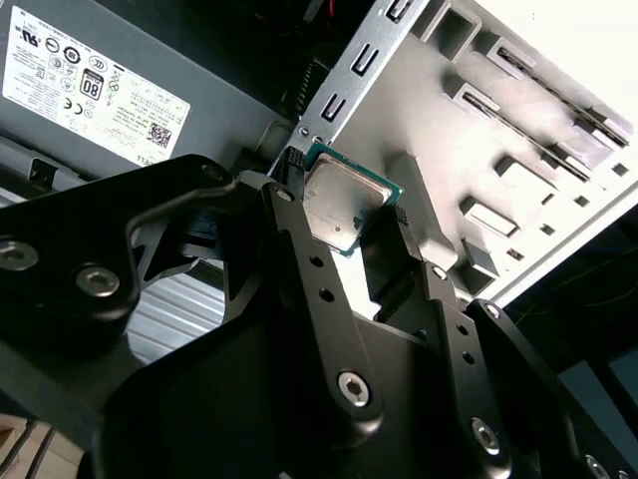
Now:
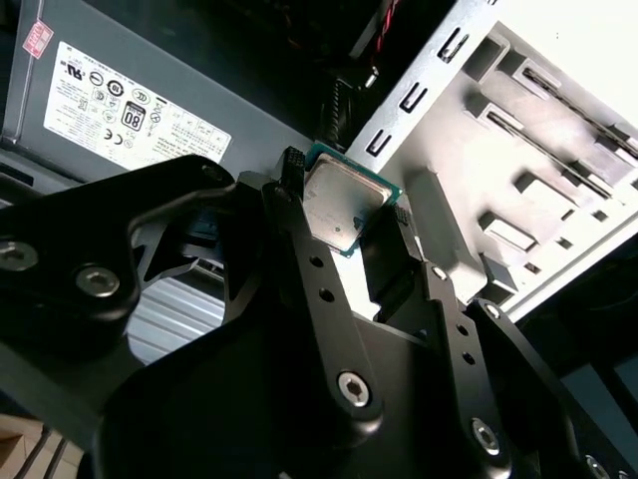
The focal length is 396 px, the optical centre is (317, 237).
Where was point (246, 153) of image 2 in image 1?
[209, 124]
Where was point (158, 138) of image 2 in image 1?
[117, 107]
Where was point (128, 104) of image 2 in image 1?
[85, 72]
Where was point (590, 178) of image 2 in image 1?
[568, 160]
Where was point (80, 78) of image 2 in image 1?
[36, 44]
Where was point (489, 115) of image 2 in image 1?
[465, 95]
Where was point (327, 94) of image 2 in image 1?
[298, 72]
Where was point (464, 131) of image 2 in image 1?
[442, 114]
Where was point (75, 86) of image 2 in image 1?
[31, 53]
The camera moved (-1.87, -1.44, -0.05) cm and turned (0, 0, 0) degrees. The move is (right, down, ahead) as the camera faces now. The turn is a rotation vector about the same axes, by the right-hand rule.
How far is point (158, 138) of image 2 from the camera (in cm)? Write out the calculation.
Match in image 1: (117, 107)
Lens distortion: small
With the camera's turn undone = (117, 107) rotated by (0, 0, 0) degrees = (117, 107)
Shift in x = 117 - 158 = -41 px
Pixels from centre = 117 - 317 = -200 px
Depth = (focal length * move right - pixels from centre * move ahead) / shift = (396 * (-1.87) - (-200) * (-0.05)) / (-41) = (-740.52 - 10) / (-41) = -750.52 / (-41) = 18.3 cm
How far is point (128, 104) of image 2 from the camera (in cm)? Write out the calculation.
Match in image 1: (85, 72)
Lens distortion: small
With the camera's turn undone = (85, 72) rotated by (0, 0, 0) degrees = (85, 72)
Shift in x = 85 - 128 = -43 px
Pixels from centre = 85 - 317 = -232 px
Depth = (focal length * move right - pixels from centre * move ahead) / shift = (396 * (-1.87) - (-232) * (-0.05)) / (-43) = (-740.52 - 11.6) / (-43) = -752.12 / (-43) = 17.5 cm
